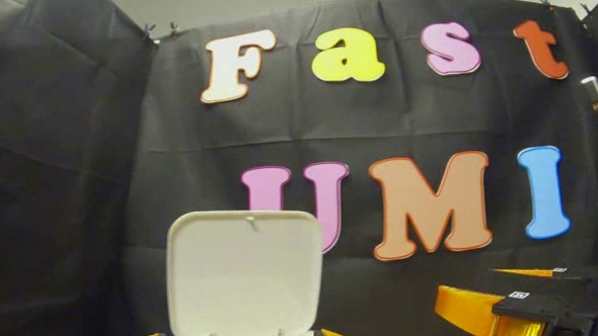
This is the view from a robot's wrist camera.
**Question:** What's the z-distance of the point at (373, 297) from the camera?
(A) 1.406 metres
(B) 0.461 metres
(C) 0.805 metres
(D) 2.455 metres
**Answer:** C

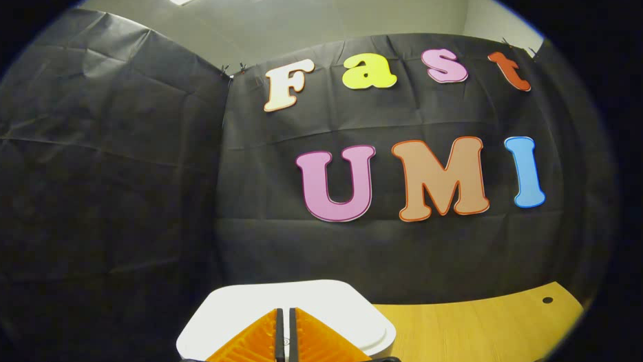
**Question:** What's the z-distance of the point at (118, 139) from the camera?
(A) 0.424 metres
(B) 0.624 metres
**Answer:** A

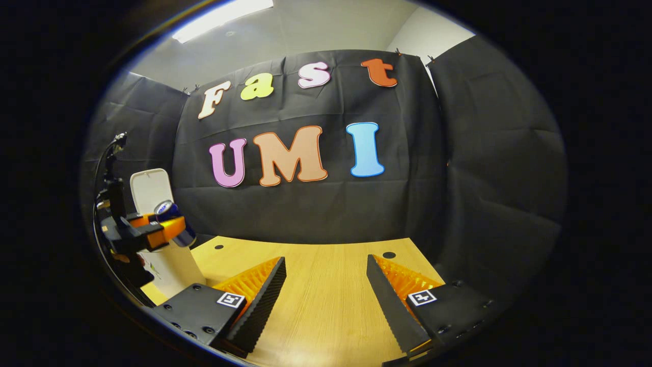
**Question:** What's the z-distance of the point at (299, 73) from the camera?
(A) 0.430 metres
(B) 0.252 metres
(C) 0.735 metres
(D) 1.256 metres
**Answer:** C

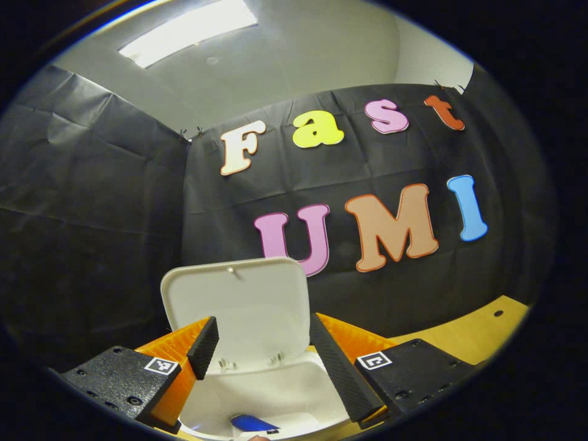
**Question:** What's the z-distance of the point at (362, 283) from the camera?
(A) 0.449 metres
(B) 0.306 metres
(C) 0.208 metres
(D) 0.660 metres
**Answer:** D

